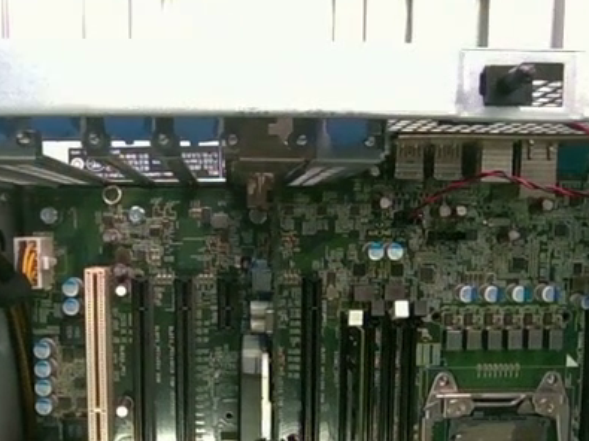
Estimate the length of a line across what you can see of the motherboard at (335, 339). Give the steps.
Physical size ≈ 27.4 cm
Opposite edges: (33, 330), (583, 347)
Apparent size = √((583 − 33)² + (347 − 330)²) = 550 px
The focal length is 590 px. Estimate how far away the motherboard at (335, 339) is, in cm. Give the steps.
Distance = focal length × physical size / apparent size = 590 × 27.4 / 550 = 29.4 cm
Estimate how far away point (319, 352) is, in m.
0.288
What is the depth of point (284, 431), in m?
0.289
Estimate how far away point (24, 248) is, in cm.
25.6
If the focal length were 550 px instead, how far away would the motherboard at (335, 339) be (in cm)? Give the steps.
Distance = focal length × physical size / apparent size = 550 × 27.4 / 550 = 27.4 cm
